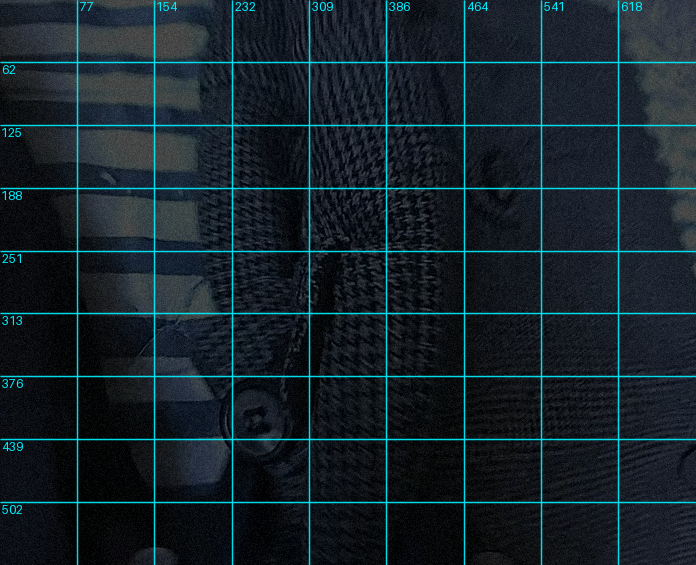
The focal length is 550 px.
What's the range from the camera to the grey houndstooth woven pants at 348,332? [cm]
10cm

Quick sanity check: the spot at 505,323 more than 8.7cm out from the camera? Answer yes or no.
Yes

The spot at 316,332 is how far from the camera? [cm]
10cm

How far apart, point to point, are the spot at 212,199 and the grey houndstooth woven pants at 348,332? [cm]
4cm

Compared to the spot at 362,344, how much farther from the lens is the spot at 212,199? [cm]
2cm

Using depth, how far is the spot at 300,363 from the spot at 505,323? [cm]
8cm

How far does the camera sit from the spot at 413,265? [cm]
10cm

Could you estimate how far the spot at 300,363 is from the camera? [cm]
10cm

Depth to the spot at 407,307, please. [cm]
10cm

